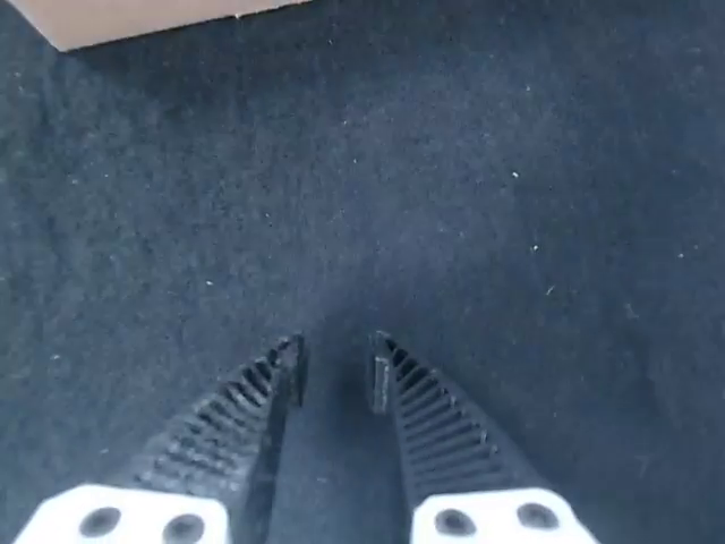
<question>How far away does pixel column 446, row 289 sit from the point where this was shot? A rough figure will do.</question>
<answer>It's about 5 inches away.</answer>
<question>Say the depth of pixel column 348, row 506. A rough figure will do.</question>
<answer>Depth: 5 inches.</answer>
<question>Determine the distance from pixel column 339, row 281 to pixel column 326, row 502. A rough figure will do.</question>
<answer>Roughly 2 inches.</answer>
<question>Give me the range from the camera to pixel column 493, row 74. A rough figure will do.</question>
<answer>I'd say 6 inches.</answer>
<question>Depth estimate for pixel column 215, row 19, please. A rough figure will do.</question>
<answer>Pixel column 215, row 19 sits about 6 inches away.</answer>
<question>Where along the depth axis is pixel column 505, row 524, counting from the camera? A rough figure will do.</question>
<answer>Close to 3 inches.</answer>
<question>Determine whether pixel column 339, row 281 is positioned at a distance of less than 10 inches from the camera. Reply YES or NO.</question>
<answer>YES</answer>
